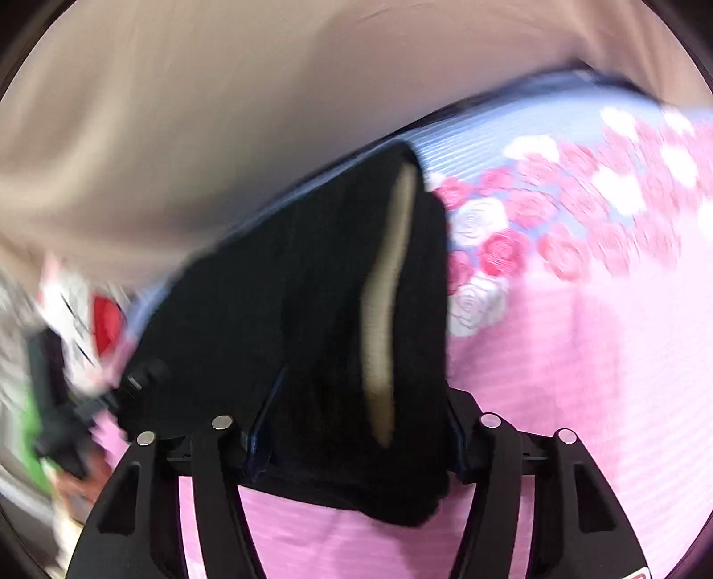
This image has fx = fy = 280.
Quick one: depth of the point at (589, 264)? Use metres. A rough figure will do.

The point at (589, 264) sits about 0.11 m away.

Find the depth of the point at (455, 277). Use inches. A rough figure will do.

It's roughly 6 in from the lens.

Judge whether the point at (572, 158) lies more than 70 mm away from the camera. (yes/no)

yes

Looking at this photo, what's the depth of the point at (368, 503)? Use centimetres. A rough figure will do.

Somewhere near 10 cm.

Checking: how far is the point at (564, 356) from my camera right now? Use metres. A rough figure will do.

Estimated at 0.10 m.

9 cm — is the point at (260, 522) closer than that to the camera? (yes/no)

no

